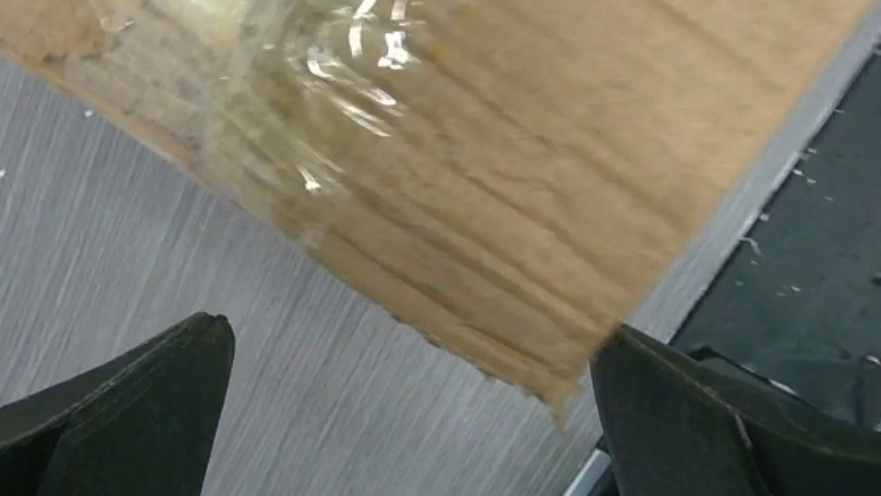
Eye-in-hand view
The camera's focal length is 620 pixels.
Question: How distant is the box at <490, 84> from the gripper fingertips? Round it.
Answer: The box at <490, 84> is 7 centimetres away.

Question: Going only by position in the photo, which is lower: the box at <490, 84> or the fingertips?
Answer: In the photo, the fingertips appear lower than the box at <490, 84>.

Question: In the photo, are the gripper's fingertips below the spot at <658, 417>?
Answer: No.

